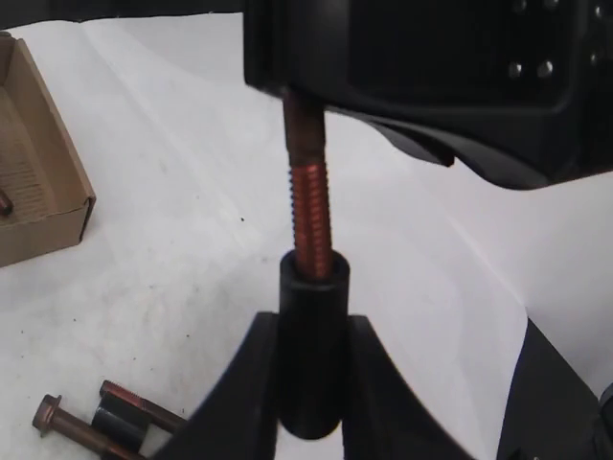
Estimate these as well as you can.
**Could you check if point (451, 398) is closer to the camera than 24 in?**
yes

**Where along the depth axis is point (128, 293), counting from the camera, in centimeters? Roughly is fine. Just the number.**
30

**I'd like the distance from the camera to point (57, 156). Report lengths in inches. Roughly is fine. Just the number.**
12

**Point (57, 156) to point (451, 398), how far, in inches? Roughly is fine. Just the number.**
14

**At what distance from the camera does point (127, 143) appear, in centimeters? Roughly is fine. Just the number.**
38

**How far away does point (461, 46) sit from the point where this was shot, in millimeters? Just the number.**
80

